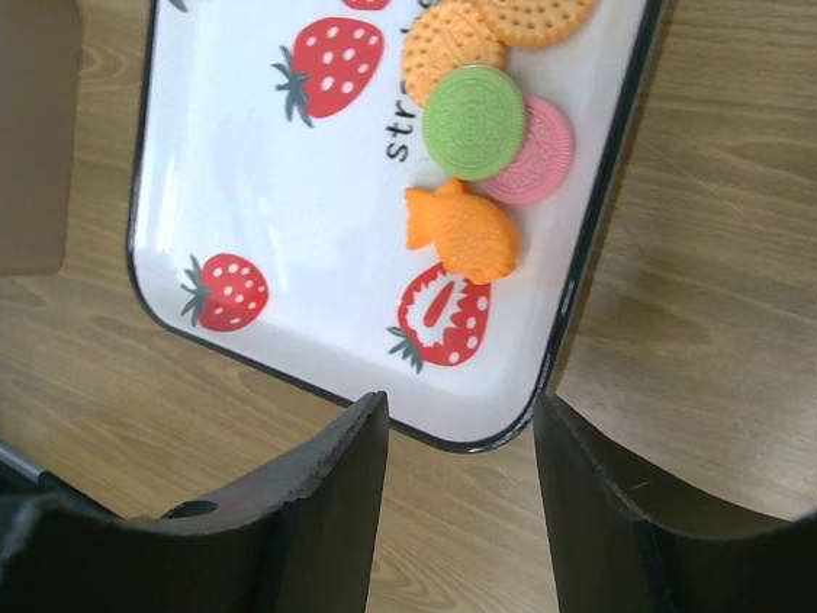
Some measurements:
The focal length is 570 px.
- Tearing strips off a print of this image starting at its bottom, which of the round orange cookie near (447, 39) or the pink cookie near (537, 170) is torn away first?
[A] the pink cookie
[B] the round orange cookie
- [A] the pink cookie
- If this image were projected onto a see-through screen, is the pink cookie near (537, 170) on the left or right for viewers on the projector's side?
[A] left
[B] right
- [B] right
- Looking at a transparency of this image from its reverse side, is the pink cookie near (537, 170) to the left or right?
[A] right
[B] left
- [B] left
